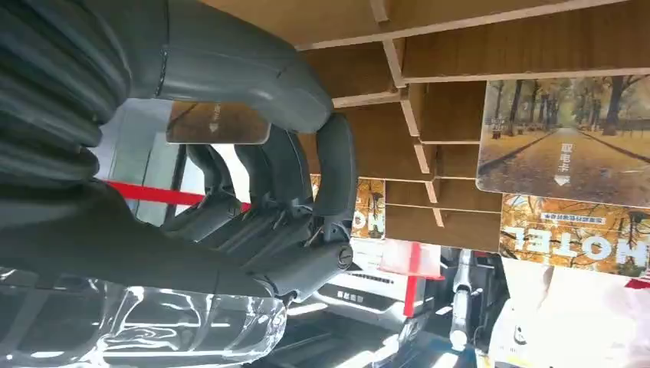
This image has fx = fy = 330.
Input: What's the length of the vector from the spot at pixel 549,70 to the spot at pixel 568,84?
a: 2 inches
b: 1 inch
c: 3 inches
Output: b
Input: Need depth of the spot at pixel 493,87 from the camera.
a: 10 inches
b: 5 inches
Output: b
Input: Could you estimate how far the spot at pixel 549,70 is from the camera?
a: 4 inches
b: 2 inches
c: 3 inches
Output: a
